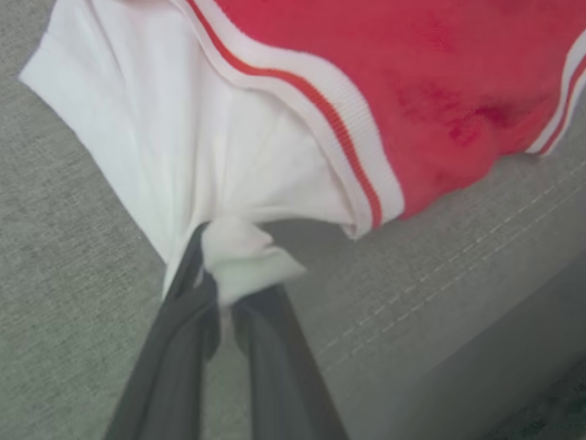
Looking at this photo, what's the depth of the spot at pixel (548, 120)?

approx. 6.2 in

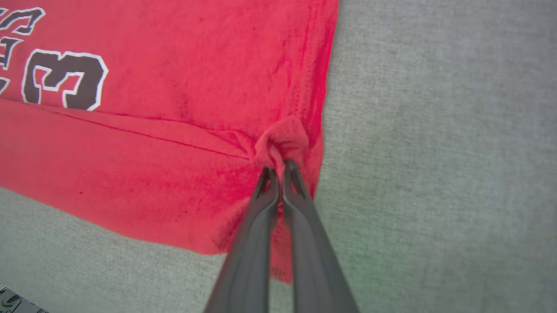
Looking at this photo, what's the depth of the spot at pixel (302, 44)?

approx. 4.5 in

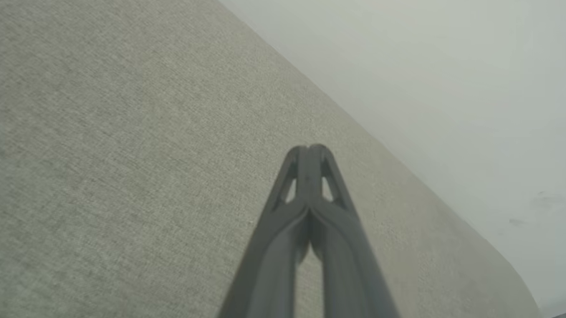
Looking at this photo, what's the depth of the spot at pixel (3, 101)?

approx. 7.2 in

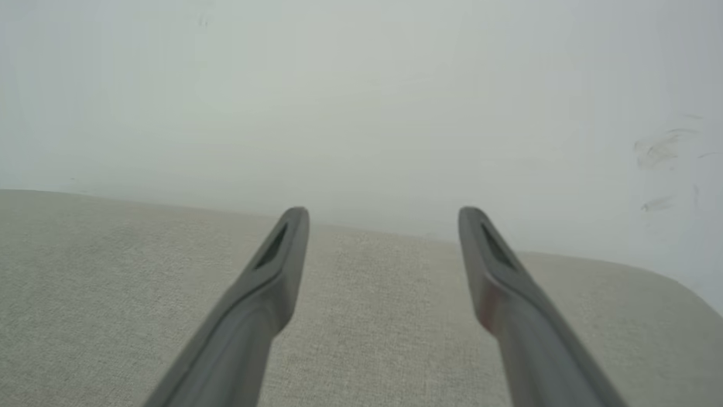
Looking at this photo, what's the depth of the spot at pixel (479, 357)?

approx. 12.4 in

